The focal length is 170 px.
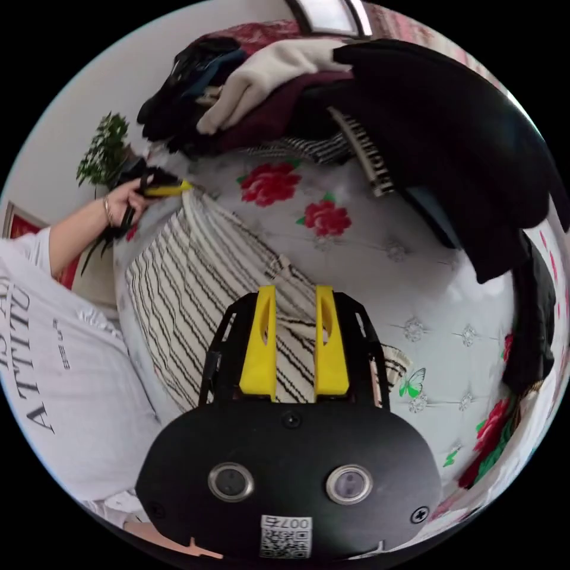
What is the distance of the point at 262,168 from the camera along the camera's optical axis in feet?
1.034

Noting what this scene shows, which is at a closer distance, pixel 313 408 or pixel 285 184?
pixel 313 408

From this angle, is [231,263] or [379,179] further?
[231,263]

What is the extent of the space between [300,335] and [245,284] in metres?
0.118

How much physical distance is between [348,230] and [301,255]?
8.7cm

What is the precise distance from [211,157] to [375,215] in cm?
48.8

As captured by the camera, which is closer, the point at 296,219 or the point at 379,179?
the point at 379,179

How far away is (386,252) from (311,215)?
137mm

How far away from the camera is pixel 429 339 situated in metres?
0.184

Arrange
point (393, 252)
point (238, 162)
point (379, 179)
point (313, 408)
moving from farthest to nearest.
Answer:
point (238, 162) > point (393, 252) > point (379, 179) > point (313, 408)

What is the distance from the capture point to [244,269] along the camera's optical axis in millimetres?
269

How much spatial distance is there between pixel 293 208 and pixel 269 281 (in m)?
0.139

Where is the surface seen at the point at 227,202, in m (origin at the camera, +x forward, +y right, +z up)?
(0.317, -0.126, 0.188)

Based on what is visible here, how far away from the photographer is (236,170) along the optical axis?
0.335 metres

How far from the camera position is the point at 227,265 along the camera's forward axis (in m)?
0.279

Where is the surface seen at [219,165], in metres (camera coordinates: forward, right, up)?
(0.358, -0.181, 0.340)

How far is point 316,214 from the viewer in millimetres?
265

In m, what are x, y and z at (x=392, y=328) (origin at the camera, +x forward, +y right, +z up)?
(0.203, 0.149, -0.052)

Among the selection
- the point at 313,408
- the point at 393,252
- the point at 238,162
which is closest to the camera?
the point at 313,408

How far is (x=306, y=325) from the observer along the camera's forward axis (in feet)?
0.735

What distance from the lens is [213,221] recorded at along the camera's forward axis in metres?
0.310

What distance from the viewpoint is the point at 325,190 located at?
0.884 ft

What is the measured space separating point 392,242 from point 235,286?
264mm
